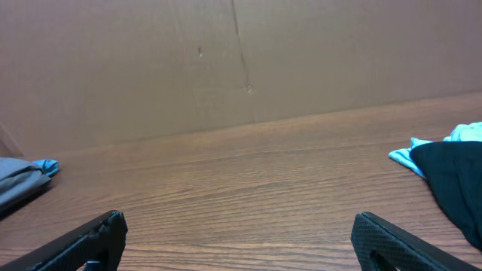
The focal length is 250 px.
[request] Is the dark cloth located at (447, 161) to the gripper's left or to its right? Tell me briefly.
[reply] Confirmed: right.
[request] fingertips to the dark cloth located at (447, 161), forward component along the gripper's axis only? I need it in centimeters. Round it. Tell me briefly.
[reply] Roughly 21 centimeters.
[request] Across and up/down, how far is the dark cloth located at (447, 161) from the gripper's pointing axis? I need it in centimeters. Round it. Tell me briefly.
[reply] Go 28 centimeters right and 10 centimeters down.
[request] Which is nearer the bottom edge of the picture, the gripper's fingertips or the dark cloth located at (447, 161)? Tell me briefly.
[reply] The gripper's fingertips are closer to the bottom edge than the dark cloth located at (447, 161).
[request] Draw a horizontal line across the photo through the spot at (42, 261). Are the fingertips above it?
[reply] Yes.
